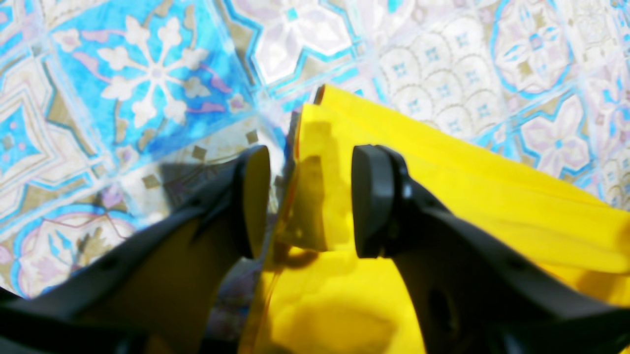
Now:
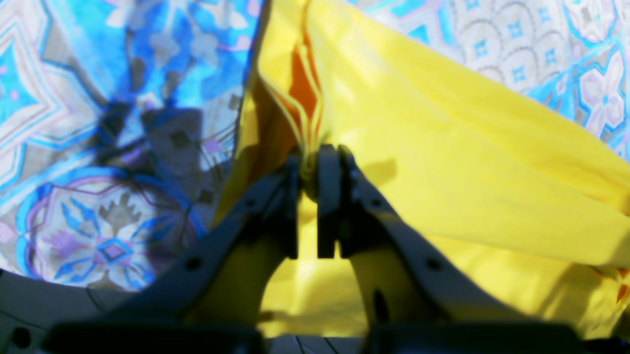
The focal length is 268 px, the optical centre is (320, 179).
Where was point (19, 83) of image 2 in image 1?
[26, 137]
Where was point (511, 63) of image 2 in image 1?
[445, 117]
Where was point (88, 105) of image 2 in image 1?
[79, 156]
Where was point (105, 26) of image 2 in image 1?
[100, 97]
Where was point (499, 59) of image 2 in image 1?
[433, 115]
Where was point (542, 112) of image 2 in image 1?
[481, 158]
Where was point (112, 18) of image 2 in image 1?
[106, 92]
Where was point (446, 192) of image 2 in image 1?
hidden
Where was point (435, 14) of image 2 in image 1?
[369, 81]
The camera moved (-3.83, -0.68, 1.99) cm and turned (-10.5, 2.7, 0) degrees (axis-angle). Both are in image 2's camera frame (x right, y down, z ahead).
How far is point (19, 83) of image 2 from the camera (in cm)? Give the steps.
In image 1: (26, 137)
Lens distortion: too large to triangulate
Depth ≈ 10.4 cm
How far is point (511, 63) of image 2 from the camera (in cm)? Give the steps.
In image 1: (445, 117)
Lens distortion: small
With the camera's turn undone = (445, 117) rotated by (10.5, -2.7, 0) degrees = (437, 64)
Shift in x = 437 - 511 = -74 px
Pixels from centre = 437 - 320 = 117 px
Depth = (focal length * move right - pixels from centre * move ahead) / shift = (268 * (-3.83) - 117 * 1.99) / (-74) = (-1026.44 - 232.83) / (-74) = -1259.27 / (-74) = 17.0 cm
